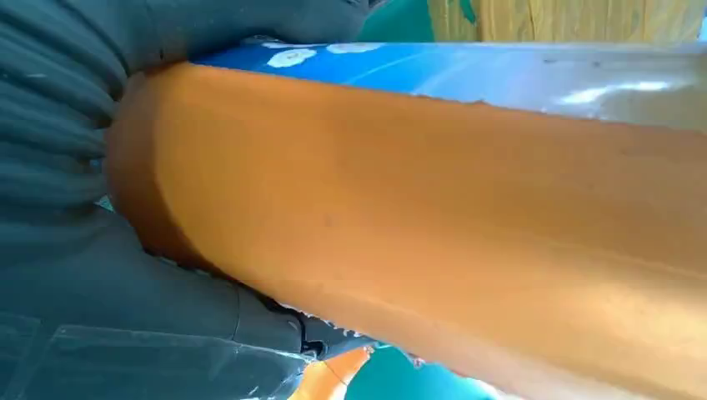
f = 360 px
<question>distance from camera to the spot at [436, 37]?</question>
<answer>Depth: 200mm.</answer>
